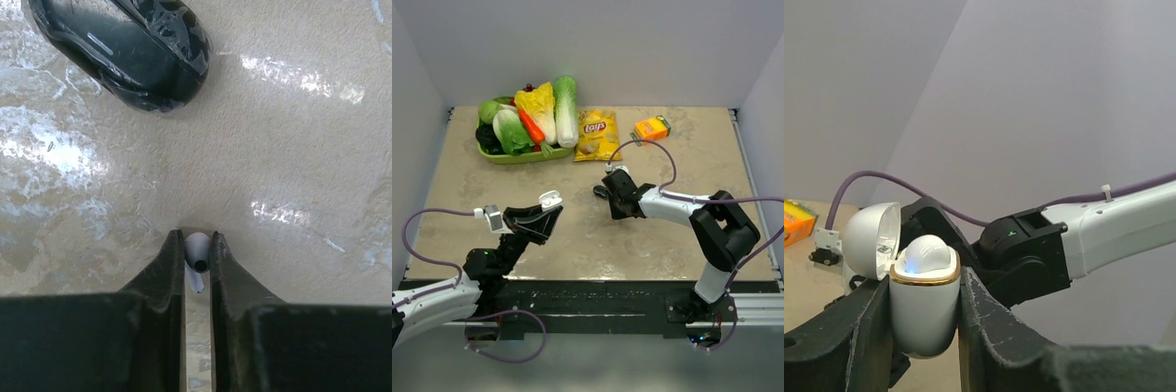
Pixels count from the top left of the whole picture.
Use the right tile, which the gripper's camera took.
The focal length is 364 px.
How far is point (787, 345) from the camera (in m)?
0.069
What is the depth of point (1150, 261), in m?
0.688
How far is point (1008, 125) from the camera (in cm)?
84.2
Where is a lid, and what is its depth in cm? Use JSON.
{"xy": [869, 239], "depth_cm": 10.9}
